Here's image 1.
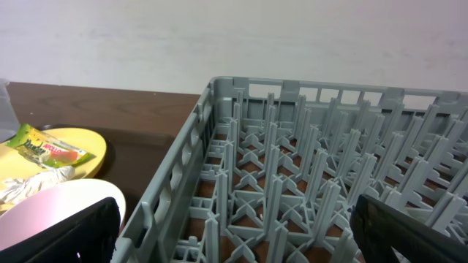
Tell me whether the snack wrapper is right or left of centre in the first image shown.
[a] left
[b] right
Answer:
a
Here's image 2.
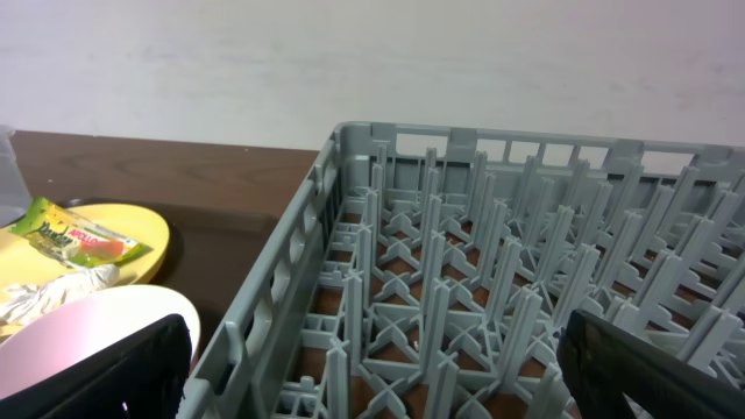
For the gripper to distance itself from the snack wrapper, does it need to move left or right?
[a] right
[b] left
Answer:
a
